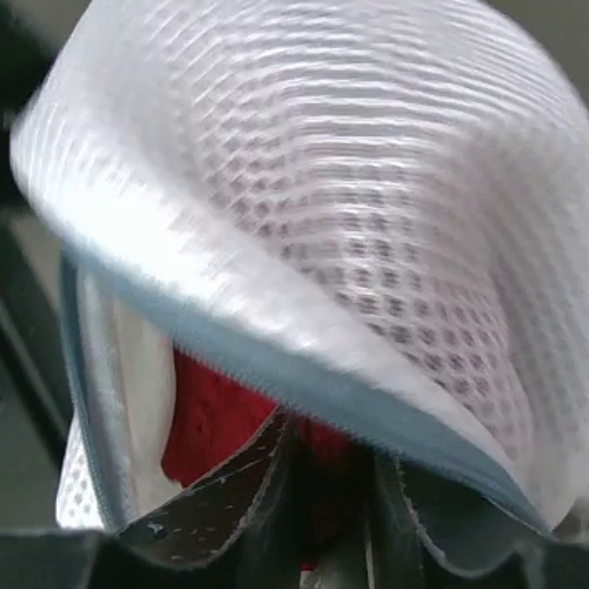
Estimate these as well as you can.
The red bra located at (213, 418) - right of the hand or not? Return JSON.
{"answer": false}
